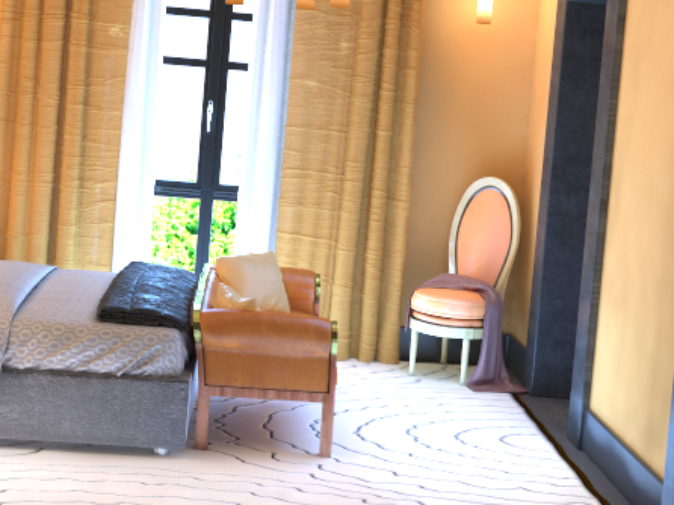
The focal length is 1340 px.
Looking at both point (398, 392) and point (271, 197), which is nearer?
point (398, 392)

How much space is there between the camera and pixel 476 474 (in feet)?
18.8

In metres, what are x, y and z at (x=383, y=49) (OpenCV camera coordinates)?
(0.27, -1.18, 7.71)

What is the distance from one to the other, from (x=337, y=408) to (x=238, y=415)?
1.79ft

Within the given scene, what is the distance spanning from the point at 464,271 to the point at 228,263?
161 cm

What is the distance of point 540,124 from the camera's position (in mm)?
7734

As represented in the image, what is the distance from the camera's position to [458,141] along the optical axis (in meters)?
7.99

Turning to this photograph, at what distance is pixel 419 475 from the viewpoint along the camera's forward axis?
5.64 m

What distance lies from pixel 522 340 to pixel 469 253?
60 cm

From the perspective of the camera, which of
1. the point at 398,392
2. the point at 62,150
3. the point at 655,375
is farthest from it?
the point at 62,150

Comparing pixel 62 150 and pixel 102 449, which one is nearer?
pixel 102 449

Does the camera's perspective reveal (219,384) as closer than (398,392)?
Yes

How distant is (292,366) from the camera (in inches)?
226

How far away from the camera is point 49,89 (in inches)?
298

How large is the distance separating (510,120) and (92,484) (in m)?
3.82

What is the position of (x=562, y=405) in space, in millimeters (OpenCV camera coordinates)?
(1210, 818, 7212)

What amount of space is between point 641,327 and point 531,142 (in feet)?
8.46

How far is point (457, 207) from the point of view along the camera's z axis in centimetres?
804

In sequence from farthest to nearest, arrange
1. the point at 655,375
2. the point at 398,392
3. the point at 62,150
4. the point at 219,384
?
the point at 62,150 > the point at 398,392 > the point at 219,384 > the point at 655,375

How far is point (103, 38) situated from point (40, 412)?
281 centimetres

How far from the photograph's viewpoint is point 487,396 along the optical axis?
23.7 feet

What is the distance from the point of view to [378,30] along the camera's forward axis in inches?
302

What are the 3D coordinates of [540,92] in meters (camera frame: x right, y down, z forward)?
(1.19, -0.93, 7.79)
